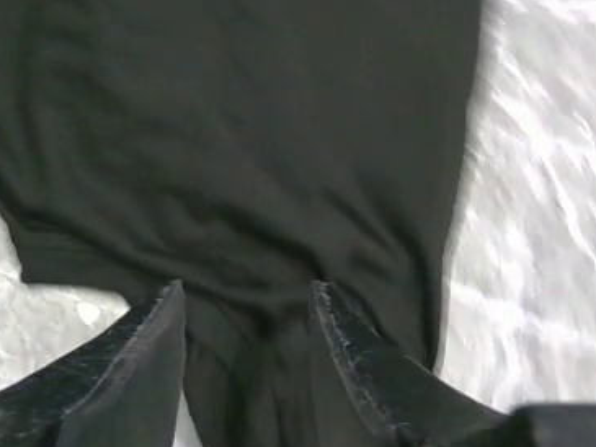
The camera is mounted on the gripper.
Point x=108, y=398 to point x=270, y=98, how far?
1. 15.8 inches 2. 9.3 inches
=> 2.
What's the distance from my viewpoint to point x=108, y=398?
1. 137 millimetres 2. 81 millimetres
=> 2.
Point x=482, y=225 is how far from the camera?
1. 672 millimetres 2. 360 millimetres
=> 2.
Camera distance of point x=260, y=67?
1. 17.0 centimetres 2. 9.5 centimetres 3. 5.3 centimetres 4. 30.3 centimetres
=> 4.
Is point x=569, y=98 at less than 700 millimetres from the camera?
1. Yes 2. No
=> 1.
